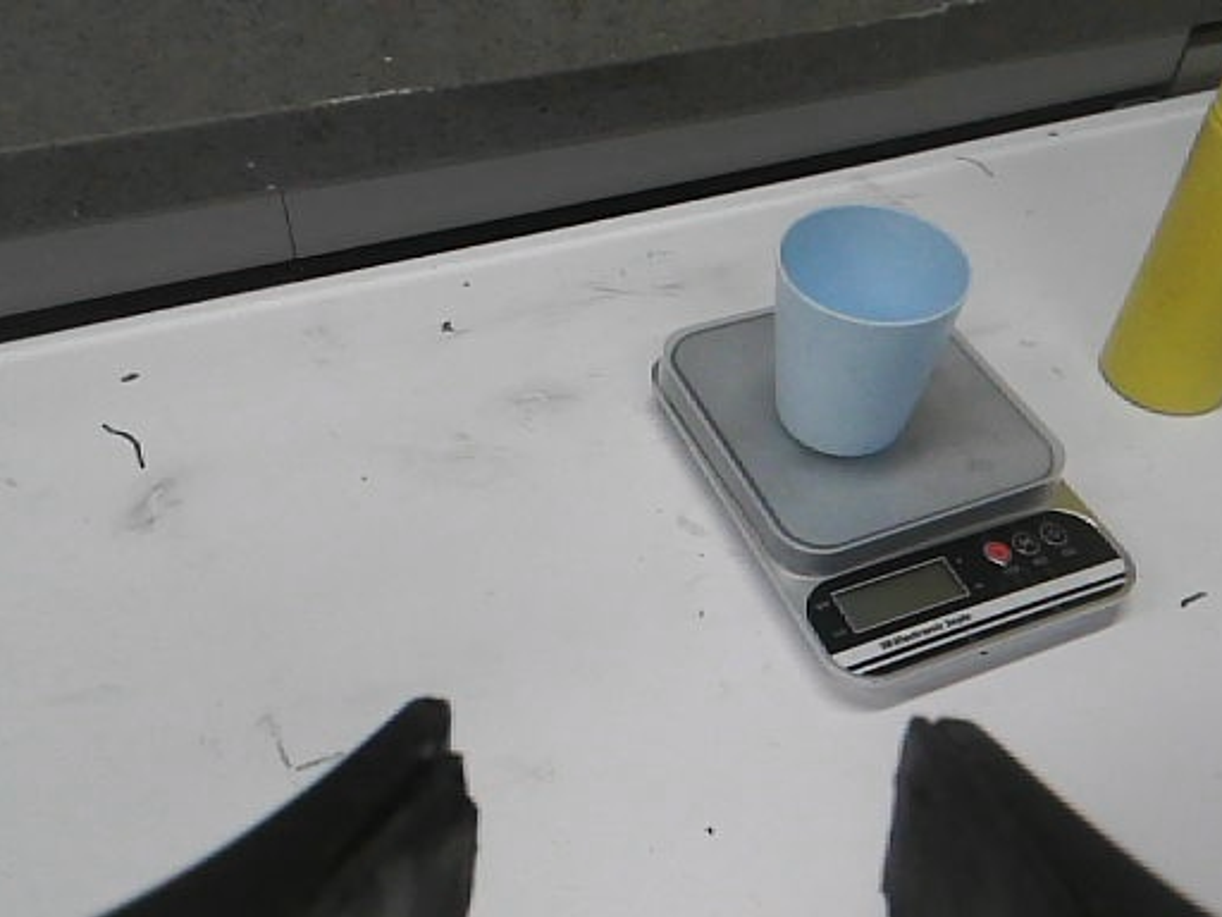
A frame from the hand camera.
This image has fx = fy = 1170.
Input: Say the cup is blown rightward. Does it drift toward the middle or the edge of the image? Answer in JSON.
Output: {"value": "the edge"}
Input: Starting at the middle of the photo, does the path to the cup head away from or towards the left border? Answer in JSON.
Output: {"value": "away from"}
